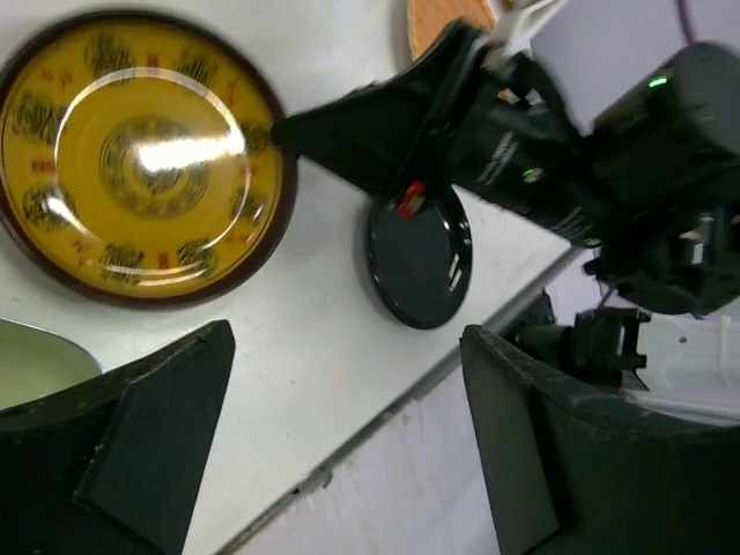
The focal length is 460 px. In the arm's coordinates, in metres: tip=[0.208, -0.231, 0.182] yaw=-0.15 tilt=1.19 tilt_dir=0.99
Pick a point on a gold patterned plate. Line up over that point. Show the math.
Gold patterned plate: pixel (150, 187)
Where the gripper would land: (151, 332)
Gap right in the picture ≈ -0.011 m
Gap up in the picture ≈ 0.080 m
Picture right, in the arm's axes = (cos(yaw), sin(yaw)) = (cos(-0.15), sin(-0.15)) = (0.989, -0.149)
Picture up, in the arm's axes = (-sin(yaw), cos(yaw)) = (0.149, 0.989)
Move = gap right * picture right + gap up * picture up = -0.011 * (0.989, -0.149) + 0.080 * (0.149, 0.989) = (0.001, 0.081) m
Target = tip + move = (0.208, -0.231) + (0.001, 0.081) = (0.209, -0.150) m
Distance to move = sqrt(0.001^2 + 0.081^2) = 0.081 m
Lined up already (within 0.02 m)? 0.081 >= 0.02, so no
